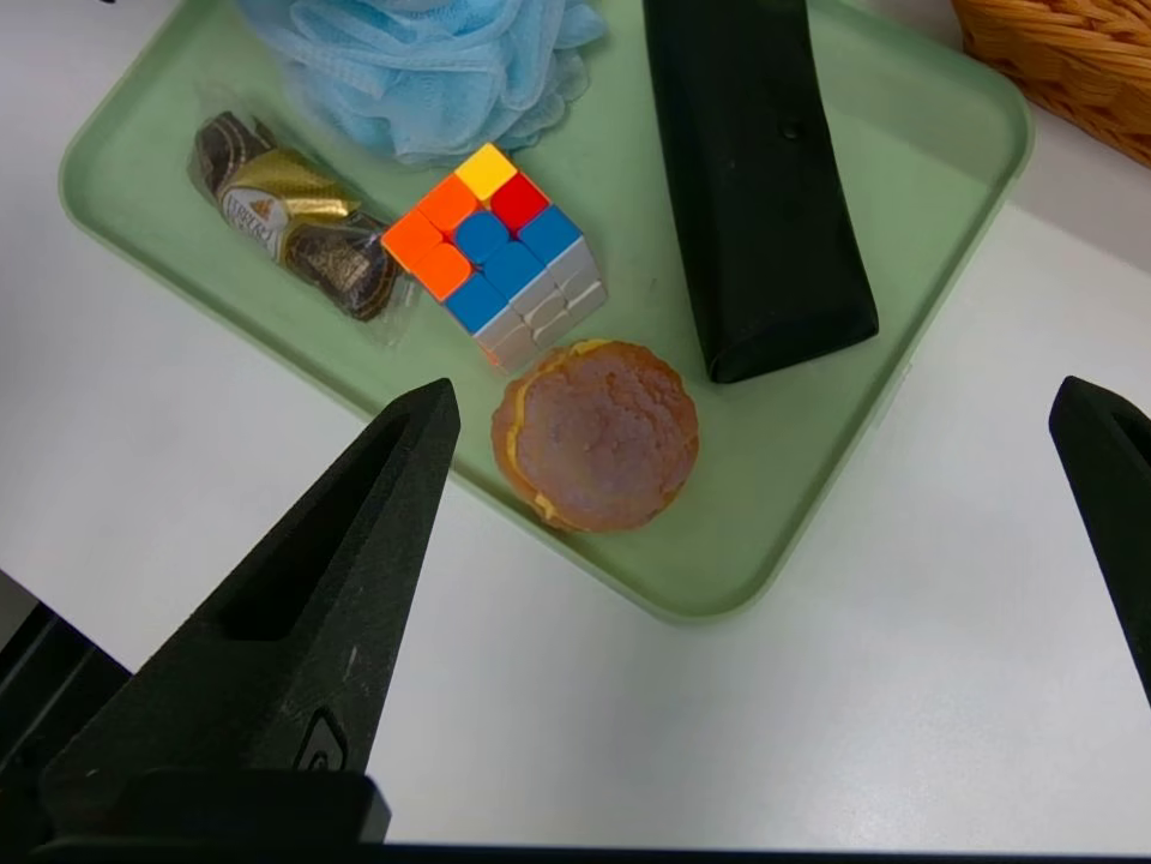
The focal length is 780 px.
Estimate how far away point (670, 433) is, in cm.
27.6
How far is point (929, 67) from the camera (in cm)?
34.3
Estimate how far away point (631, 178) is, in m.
0.346
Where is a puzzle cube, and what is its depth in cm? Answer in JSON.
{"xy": [489, 244], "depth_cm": 28.5}
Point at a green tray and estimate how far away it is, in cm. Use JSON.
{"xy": [926, 112], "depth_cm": 34.2}
